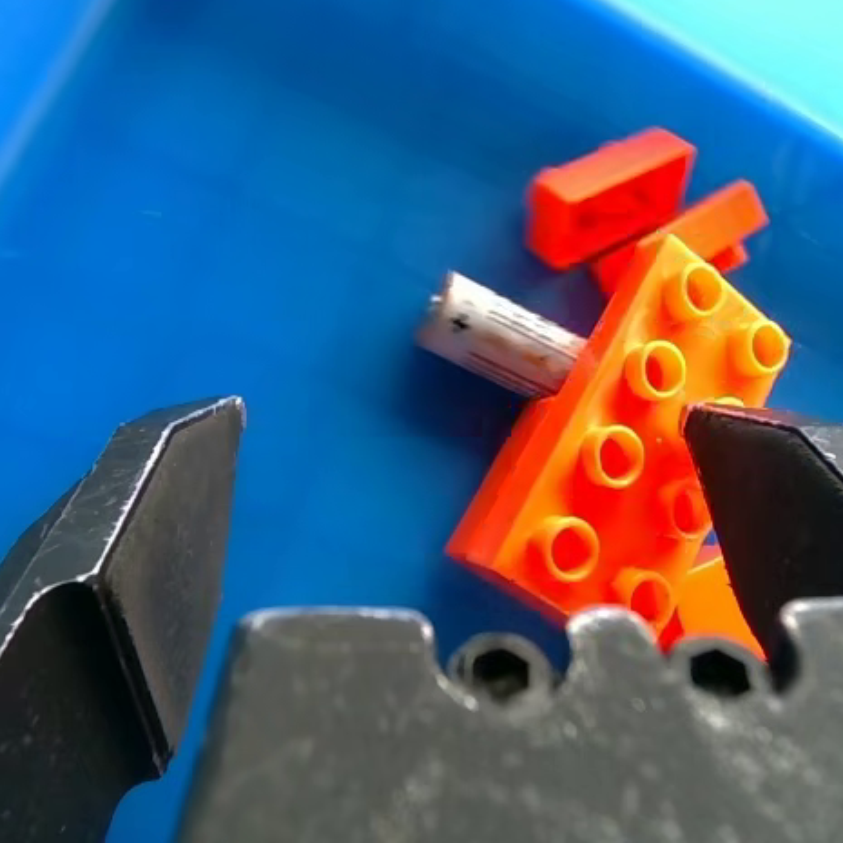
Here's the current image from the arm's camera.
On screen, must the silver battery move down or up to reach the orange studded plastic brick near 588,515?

down

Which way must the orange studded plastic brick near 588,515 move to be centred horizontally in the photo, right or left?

left

